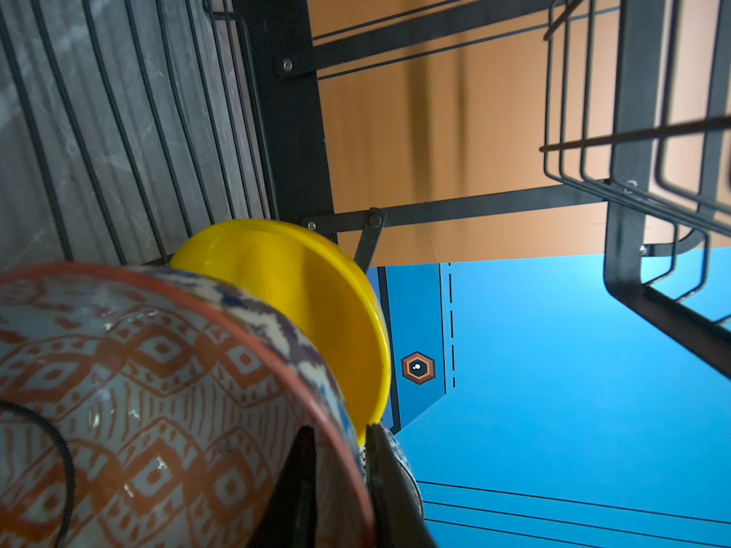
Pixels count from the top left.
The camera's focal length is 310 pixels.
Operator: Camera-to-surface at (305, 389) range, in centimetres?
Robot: 6.3 centimetres.
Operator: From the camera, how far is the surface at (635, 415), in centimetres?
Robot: 37.9 centimetres.
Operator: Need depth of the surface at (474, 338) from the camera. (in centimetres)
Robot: 38.8 centimetres.
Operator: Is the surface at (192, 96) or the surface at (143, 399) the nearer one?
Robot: The surface at (143, 399).
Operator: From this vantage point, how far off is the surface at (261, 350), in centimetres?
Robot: 6.2 centimetres.
